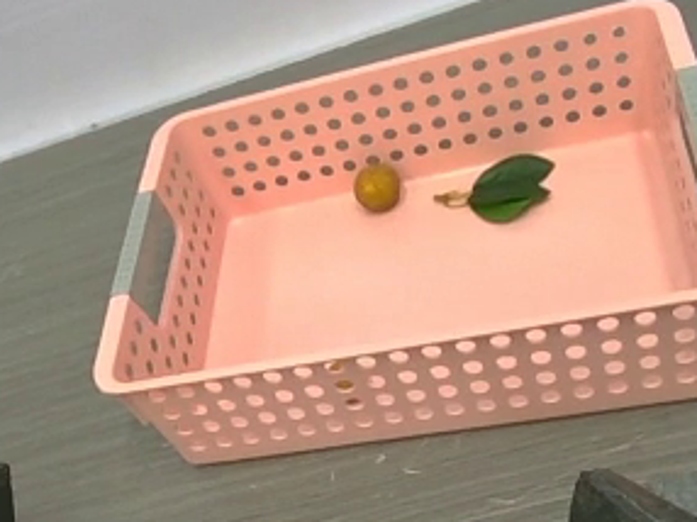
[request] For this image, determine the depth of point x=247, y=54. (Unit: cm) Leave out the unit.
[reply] 77.4
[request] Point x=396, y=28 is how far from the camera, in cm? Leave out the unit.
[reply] 76.2
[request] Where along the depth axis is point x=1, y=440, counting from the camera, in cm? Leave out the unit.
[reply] 56.1
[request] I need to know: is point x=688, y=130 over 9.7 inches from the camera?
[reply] yes
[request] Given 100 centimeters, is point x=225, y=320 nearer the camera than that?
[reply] yes
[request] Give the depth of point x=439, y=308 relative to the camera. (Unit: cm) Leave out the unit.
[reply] 52.6
